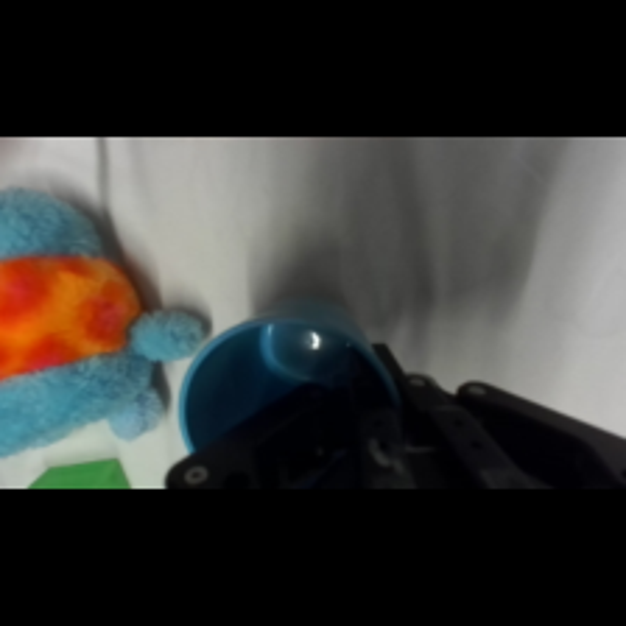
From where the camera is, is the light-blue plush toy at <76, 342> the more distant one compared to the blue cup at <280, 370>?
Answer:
nope
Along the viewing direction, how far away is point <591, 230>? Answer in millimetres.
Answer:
Looks like 170 millimetres.
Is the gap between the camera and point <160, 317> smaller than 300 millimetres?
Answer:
yep
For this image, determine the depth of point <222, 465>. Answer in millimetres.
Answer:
Roughly 84 millimetres from the viewpoint.
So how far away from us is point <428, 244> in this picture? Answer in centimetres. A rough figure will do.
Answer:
18 centimetres, roughly.
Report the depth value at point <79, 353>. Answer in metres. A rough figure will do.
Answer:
Looks like 0.15 metres.
